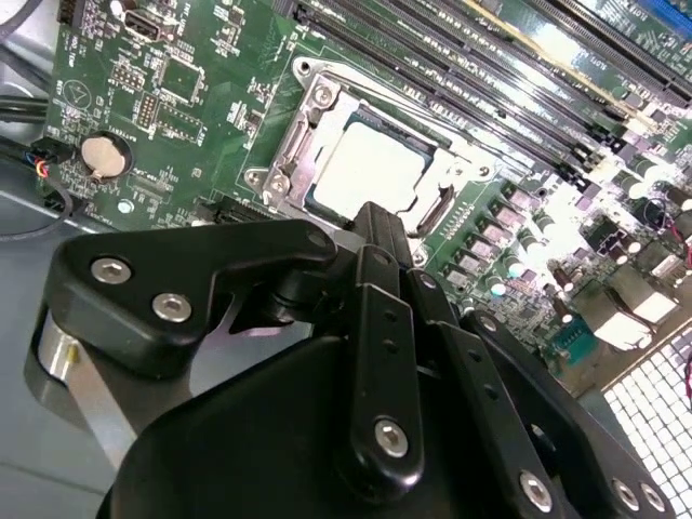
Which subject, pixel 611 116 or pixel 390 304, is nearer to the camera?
pixel 390 304

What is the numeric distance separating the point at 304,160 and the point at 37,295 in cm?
12.8

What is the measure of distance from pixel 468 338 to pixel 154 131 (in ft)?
0.564

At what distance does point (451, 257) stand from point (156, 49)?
17.1cm

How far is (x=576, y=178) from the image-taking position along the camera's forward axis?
189mm

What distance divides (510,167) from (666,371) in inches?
4.87

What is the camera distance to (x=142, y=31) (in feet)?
0.541

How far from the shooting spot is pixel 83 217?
0.730 ft

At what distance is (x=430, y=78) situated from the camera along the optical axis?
180mm

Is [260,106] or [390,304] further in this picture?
[260,106]

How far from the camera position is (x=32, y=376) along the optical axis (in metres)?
0.082

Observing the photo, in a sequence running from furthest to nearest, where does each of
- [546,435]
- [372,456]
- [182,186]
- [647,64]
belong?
1. [182,186]
2. [647,64]
3. [546,435]
4. [372,456]

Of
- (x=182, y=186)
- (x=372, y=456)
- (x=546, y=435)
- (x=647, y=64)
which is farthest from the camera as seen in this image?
(x=182, y=186)

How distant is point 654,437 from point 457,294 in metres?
0.111

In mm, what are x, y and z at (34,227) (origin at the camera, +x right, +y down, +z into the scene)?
(-150, -14, 204)

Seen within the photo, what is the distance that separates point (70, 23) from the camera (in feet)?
0.568

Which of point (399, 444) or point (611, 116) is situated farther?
point (611, 116)

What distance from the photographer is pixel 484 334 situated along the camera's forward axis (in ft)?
0.381

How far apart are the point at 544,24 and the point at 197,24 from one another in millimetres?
141

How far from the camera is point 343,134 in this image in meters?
0.190

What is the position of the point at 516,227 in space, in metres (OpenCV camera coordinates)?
(0.088, -0.015, 0.219)

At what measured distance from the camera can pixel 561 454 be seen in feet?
0.303

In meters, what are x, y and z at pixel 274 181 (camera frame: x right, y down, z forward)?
(-0.033, -0.036, 0.204)
